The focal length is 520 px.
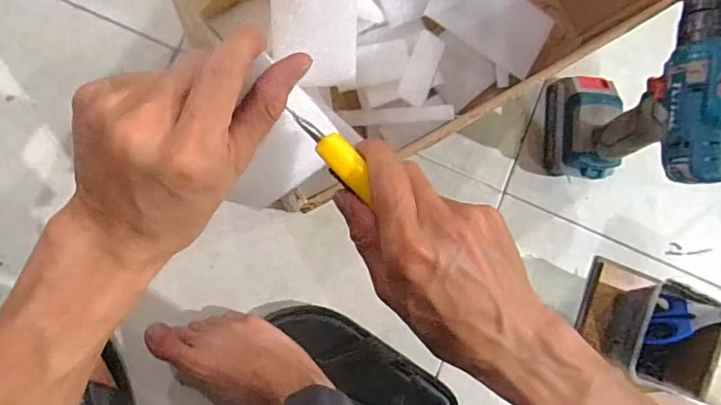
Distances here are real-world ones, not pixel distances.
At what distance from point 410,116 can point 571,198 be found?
23.0cm

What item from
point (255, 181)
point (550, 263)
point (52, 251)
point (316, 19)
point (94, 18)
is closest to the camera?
point (52, 251)

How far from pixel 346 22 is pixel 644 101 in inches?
11.40

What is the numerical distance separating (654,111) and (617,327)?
25.4 cm

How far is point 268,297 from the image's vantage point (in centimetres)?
55.9

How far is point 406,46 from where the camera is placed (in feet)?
1.803

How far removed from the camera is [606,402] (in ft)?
0.889

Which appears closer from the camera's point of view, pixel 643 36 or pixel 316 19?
pixel 316 19

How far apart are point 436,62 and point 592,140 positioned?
0.616 ft

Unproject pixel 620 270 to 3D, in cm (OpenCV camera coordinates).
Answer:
(30.9, 8.1, 62.2)

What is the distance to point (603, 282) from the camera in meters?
0.619

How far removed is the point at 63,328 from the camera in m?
0.235

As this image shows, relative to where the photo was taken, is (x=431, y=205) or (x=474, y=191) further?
(x=474, y=191)

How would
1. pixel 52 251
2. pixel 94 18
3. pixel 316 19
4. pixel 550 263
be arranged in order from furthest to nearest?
pixel 550 263 > pixel 94 18 > pixel 316 19 > pixel 52 251

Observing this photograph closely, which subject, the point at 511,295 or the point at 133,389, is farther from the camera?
the point at 133,389

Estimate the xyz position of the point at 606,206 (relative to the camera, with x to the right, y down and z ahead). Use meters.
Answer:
(0.299, 0.004, 0.640)

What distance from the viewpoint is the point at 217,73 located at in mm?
210

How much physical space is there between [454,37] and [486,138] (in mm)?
125

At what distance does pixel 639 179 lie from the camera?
0.640 m

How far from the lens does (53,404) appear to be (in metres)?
0.241

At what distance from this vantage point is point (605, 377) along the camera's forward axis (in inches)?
10.79

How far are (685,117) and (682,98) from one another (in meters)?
0.016

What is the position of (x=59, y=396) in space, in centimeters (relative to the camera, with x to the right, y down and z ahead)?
(-14.4, 9.3, 24.3)
